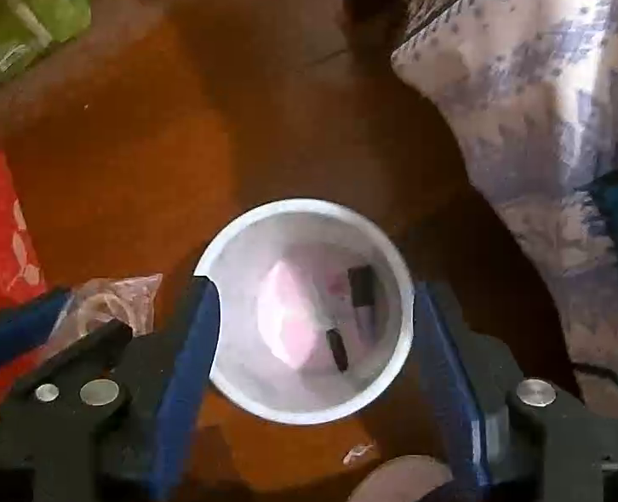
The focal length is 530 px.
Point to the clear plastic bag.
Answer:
[118, 295]

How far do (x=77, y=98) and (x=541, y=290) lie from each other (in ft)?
2.231

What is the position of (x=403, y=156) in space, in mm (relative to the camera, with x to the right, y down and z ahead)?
(116, -114, 630)

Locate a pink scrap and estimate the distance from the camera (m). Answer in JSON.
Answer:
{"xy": [288, 312], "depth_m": 0.590}

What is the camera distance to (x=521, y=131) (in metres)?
0.231

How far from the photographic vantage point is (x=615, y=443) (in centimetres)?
6.7

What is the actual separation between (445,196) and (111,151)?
1.452ft

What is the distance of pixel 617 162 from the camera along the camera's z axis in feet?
0.652

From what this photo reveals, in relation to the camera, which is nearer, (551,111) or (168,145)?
(551,111)

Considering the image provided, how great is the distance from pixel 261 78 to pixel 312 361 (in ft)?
1.192

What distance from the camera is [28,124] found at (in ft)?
2.269

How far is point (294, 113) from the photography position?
2.131 ft

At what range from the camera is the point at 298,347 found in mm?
589

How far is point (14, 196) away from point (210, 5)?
398mm

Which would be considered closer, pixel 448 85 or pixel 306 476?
pixel 448 85

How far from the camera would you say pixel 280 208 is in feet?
1.435

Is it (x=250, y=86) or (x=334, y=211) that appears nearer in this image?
(x=334, y=211)

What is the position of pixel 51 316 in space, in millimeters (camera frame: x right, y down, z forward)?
(-94, 27, 176)

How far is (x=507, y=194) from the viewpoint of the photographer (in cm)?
27.1
